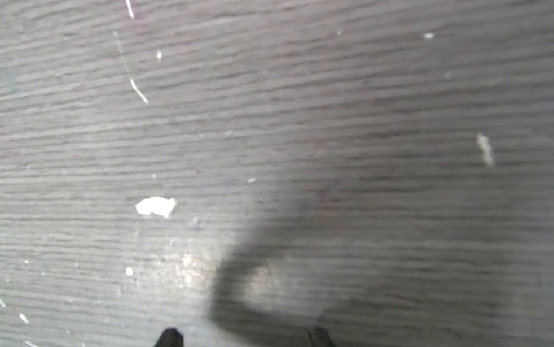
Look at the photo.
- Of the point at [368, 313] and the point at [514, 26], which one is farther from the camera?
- My answer is the point at [368, 313].
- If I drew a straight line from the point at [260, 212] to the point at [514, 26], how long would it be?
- The distance is about 65 millimeters.
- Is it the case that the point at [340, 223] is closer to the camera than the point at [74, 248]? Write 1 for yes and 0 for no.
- 1
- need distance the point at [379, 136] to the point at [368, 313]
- Looks like 40 millimeters.
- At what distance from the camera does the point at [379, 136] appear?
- Close to 85 millimeters.
